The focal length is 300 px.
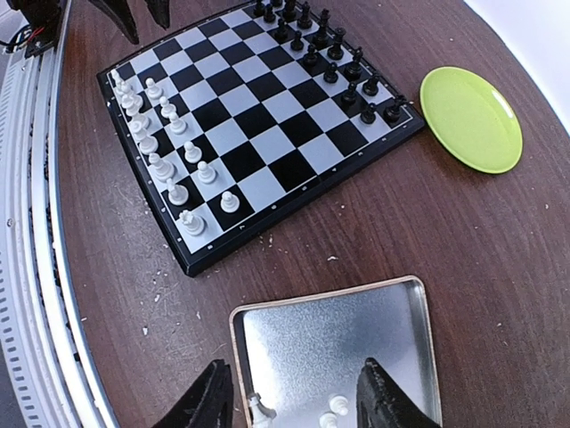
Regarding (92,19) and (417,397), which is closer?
(417,397)

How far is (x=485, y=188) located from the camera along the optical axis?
292 mm

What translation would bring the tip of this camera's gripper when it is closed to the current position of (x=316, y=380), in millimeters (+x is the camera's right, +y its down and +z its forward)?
(21, 87, 136)

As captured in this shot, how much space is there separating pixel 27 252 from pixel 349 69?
0.41 metres

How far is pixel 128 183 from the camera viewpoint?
0.899ft

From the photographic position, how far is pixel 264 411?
0.708ft

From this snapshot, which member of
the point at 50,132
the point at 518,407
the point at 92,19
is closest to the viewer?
the point at 518,407

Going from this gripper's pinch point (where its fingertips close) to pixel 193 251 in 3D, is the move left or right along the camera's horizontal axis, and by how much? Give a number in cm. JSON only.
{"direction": "left", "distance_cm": 8.1}

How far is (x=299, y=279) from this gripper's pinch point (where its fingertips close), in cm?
16.3

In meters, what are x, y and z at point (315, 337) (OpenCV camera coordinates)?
(0.022, 0.105, 0.239)

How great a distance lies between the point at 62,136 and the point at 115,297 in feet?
0.69

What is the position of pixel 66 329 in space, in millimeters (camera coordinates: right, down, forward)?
(-220, 116, 226)

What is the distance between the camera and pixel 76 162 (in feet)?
0.91

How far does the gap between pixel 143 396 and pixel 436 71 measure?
47.2cm

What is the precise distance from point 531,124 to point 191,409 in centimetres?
49.3

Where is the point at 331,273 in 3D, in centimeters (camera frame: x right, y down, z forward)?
(3.7, 5.3, 25.8)

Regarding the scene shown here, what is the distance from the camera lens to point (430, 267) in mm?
263

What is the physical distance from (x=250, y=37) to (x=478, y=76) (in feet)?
1.05

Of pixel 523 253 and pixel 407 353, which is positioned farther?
pixel 523 253

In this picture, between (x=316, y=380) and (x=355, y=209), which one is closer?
(x=316, y=380)

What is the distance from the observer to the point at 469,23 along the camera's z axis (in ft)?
1.27

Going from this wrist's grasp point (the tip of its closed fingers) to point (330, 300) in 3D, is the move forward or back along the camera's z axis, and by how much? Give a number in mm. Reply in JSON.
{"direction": "forward", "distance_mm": 156}

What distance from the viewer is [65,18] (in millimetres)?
362

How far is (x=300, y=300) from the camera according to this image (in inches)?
9.45

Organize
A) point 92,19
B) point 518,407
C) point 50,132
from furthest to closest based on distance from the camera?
point 92,19 → point 50,132 → point 518,407

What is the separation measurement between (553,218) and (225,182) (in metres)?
0.40

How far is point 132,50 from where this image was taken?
0.33m
